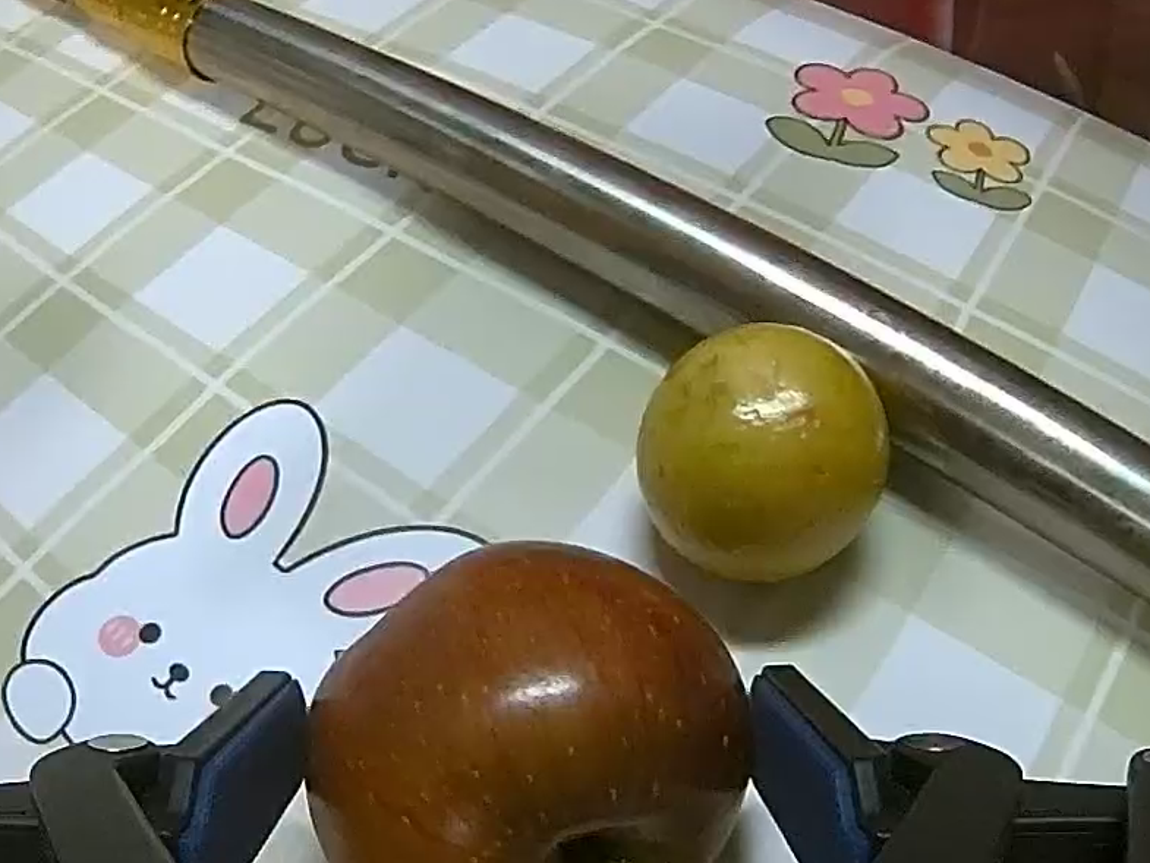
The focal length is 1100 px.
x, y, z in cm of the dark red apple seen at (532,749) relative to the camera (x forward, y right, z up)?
(12.2, 0.0, -3.6)
